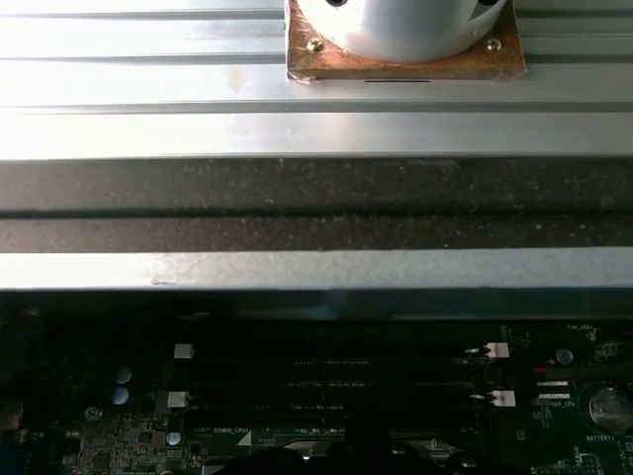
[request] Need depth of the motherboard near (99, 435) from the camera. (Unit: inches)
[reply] about 7.1 inches
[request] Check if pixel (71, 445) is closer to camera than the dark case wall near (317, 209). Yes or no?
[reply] no
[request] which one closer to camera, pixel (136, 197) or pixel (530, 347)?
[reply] pixel (136, 197)
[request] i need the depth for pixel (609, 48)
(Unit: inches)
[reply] about 10.6 inches
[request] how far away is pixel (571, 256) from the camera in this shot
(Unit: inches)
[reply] about 2.1 inches
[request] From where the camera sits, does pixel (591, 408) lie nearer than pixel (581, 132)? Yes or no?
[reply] yes
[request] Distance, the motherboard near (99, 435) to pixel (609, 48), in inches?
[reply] about 15.4 inches
